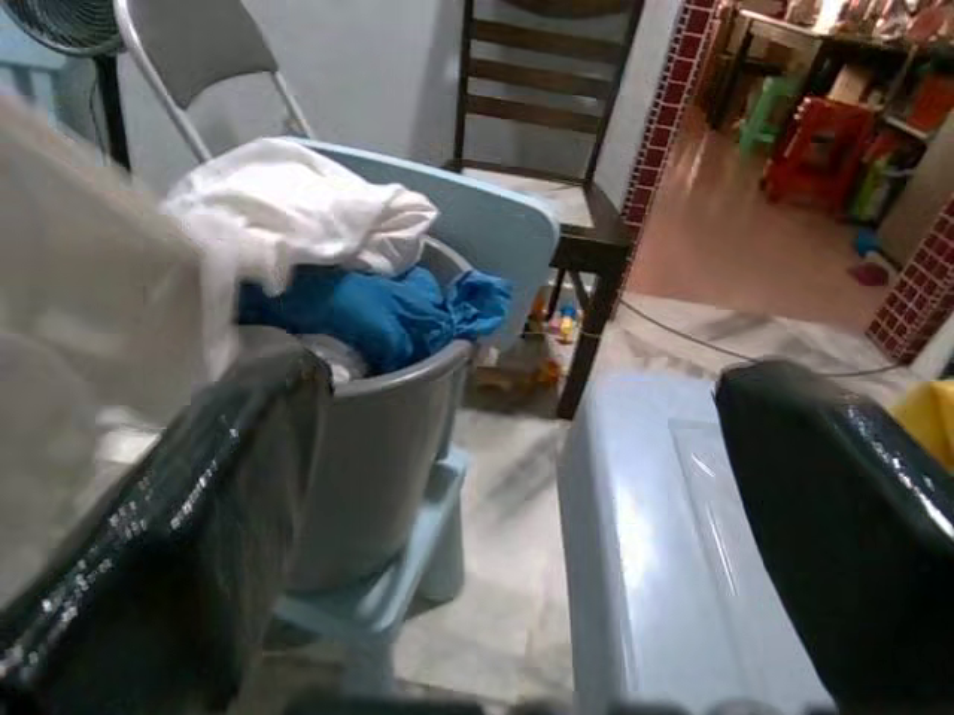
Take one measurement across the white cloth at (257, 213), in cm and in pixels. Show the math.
Physical size: about 17.4 cm
Edges: (180, 181), (400, 273)
Apparent size = sqrt((400 - 180)^2 + (273 - 181)^2) = 238 px
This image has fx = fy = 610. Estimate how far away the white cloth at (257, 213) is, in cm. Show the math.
Distance from the camera = focal length * physical size / apparent size = 610 * 17.4 / 238 = 44.6 cm
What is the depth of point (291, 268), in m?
0.426
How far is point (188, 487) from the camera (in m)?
0.062
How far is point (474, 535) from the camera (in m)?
1.036
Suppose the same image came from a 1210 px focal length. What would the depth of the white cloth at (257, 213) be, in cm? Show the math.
Distance from the camera = focal length * physical size / apparent size = 1210 * 17.4 / 238 = 88.5 cm
